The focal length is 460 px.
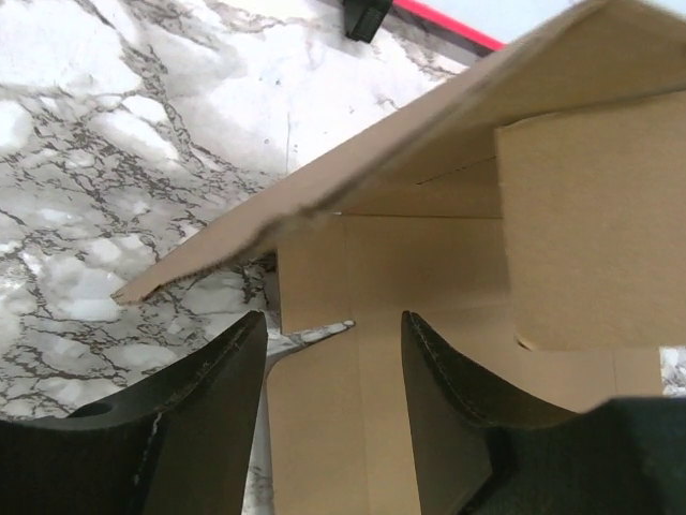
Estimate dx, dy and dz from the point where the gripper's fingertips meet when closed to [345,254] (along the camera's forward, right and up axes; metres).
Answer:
(0.096, 0.005, 0.022)

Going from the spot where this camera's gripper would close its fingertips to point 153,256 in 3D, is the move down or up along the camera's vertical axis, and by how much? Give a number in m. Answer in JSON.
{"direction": "up", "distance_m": 0.021}

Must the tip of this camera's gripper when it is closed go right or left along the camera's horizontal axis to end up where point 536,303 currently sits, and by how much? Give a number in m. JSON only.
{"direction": "right", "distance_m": 0.047}

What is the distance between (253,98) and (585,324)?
0.185 meters

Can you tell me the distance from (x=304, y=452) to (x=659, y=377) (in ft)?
1.174

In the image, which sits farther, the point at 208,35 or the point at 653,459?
the point at 208,35

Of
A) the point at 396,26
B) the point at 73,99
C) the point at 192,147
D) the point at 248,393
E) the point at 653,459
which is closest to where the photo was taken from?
the point at 653,459

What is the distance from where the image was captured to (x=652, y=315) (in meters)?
0.097

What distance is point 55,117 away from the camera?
183mm

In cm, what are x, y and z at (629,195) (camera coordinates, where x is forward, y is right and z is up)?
(9.9, 6.2, 1.3)

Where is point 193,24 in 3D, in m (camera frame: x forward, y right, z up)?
(0.214, -0.068, 0.107)

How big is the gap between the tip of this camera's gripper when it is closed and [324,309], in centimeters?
8.7

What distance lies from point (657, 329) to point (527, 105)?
2.18 inches

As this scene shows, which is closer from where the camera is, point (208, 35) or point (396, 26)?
point (208, 35)

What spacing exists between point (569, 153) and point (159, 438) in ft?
0.321

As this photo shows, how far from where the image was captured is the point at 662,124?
0.097m

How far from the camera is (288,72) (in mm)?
239

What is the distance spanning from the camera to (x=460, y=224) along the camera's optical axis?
0.290m

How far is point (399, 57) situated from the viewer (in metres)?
0.278

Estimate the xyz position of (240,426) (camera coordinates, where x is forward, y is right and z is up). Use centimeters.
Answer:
(11.0, -2.4, -4.0)

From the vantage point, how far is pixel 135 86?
0.199 meters

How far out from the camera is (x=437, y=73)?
29.4 cm

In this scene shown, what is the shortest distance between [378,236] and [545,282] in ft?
0.517

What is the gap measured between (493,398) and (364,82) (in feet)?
0.731

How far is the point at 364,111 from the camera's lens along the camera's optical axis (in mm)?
262

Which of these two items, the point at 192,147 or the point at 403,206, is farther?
the point at 403,206

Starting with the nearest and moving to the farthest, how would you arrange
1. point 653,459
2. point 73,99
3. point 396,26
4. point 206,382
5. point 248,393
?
point 653,459
point 206,382
point 248,393
point 73,99
point 396,26
